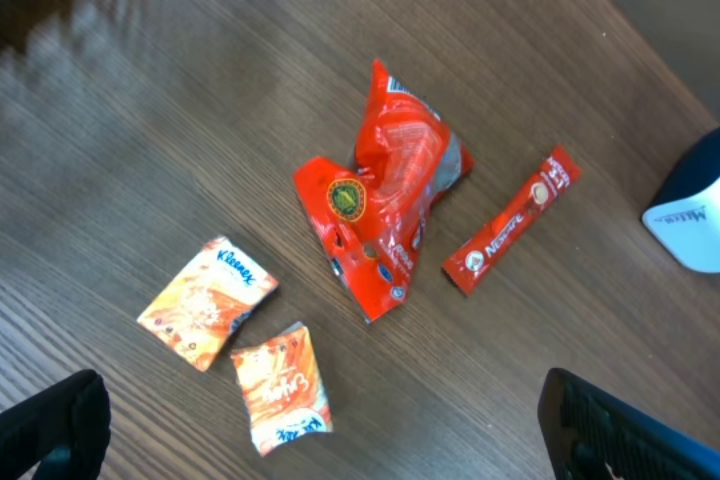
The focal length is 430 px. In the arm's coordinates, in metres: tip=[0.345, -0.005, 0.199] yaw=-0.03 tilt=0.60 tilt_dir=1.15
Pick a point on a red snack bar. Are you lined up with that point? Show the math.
Red snack bar: pixel (467, 266)
Where the gripper would land if lowered vertically: (248, 319)
Offset right in the image: about 0.165 m
Offset up in the image: about 0.037 m
Image right, in the arm's axes = (cos(yaw), sin(yaw)) = (cos(-0.03), sin(-0.03)) = (1.000, -0.030)
Image up, in the arm's axes = (-sin(yaw), cos(yaw)) = (0.030, 1.000)
Move = offset right * image right + offset up * image up = 0.165 * (1.000, -0.030) + 0.037 * (0.030, 1.000) = (0.166, 0.032) m
New position = tip + move = (0.345, -0.005) + (0.166, 0.032) = (0.511, 0.027) m
Length of the move = sqrt(0.166^2 + 0.032^2) = 0.169 m
Lined up (within 0.02 m)? 0.169 >= 0.02, so no
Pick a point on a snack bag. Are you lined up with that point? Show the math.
Snack bag: pixel (367, 202)
Where the gripper would land if lowered vertically: (248, 319)
Offset right in the image: about 0.066 m
Offset up in the image: about 0.073 m
Image right, in the arm's axes = (cos(yaw), sin(yaw)) = (cos(-0.03), sin(-0.03)) = (1.000, -0.030)
Image up, in the arm's axes = (-sin(yaw), cos(yaw)) = (0.030, 1.000)
Move = offset right * image right + offset up * image up = 0.066 * (1.000, -0.030) + 0.073 * (0.030, 1.000) = (0.068, 0.071) m
New position = tip + move = (0.345, -0.005) + (0.068, 0.071) = (0.413, 0.066) m
Length of the move = sqrt(0.068^2 + 0.071^2) = 0.098 m
Lined up (within 0.02 m)? 0.098 >= 0.02, so no
